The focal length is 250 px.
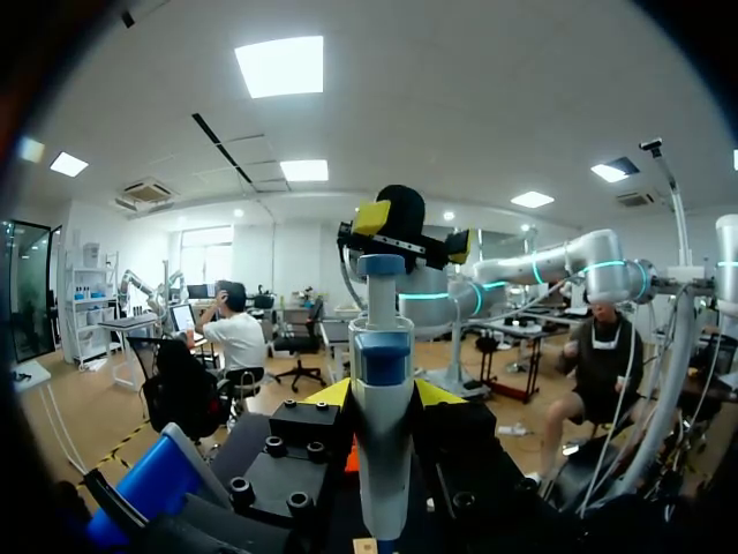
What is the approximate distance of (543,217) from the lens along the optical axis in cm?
445.1

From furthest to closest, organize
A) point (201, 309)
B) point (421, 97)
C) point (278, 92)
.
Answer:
point (201, 309)
point (421, 97)
point (278, 92)

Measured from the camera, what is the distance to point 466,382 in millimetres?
2350

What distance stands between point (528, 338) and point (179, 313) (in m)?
3.049

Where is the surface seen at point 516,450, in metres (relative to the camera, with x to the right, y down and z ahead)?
(0.970, 1.158, 1.272)

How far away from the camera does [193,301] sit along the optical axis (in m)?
4.446

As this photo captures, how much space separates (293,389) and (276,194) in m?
2.861

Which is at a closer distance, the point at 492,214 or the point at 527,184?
the point at 527,184

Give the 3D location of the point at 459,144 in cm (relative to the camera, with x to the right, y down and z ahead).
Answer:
(85.7, -156.4, 223.0)

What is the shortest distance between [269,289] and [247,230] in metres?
1.457

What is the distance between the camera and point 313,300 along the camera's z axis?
4.034 m

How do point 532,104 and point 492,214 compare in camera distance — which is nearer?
point 532,104

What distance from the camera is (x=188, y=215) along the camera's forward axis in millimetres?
3499

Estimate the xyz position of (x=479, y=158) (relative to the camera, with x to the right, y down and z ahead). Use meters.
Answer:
(1.185, -1.568, 2.478)

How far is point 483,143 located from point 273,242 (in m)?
4.472

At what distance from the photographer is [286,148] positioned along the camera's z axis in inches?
88.04

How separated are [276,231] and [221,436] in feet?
14.644

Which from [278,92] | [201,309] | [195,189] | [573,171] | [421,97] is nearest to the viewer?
[278,92]

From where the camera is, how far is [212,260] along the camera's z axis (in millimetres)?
4750

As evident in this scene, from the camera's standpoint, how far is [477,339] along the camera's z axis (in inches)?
158.57

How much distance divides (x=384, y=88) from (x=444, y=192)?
251.9 cm

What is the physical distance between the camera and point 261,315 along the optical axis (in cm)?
259.2

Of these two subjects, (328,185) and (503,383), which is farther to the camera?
(328,185)
